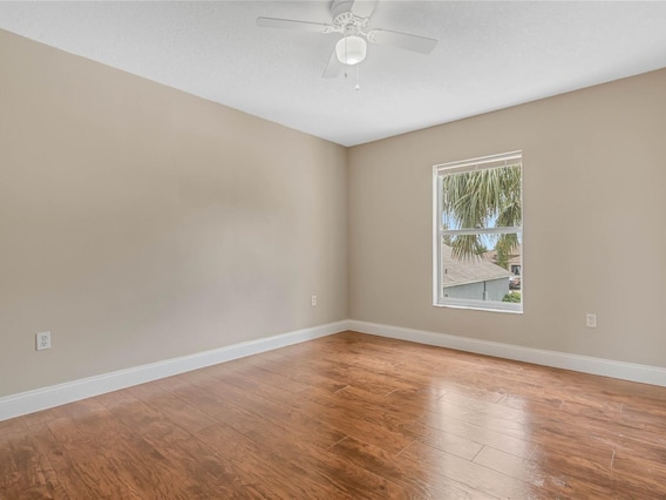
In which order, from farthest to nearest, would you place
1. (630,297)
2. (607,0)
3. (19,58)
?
1. (630,297)
2. (19,58)
3. (607,0)

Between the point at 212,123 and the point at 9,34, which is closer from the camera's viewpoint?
the point at 9,34

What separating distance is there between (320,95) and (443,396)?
273 cm

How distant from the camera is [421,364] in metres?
3.34

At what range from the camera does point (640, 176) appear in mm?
2835

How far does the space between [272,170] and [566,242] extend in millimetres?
3016

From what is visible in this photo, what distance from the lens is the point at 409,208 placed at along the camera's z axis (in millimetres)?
4312

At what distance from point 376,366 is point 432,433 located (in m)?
1.24

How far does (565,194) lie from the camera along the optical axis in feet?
10.5

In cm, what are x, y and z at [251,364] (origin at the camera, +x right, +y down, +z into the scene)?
(-77, 108, 339)

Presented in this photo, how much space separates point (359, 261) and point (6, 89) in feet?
12.2

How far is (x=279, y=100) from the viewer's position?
11.1 ft

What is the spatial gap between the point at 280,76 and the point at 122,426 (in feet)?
9.00

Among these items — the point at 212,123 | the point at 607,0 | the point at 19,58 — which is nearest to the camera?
the point at 607,0

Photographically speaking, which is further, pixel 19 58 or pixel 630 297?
pixel 630 297

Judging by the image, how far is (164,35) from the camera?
7.86ft

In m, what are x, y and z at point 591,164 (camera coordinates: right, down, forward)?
(2.25, -0.74, 3.06)

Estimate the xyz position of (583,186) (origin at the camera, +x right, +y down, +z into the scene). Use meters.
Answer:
(2.21, -0.56, 3.10)

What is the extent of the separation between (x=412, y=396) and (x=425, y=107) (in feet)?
8.80

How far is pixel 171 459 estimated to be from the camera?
1.85 meters

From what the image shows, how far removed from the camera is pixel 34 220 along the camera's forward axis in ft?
8.03

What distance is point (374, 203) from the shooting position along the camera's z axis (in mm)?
4659

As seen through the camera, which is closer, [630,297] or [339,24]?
[339,24]
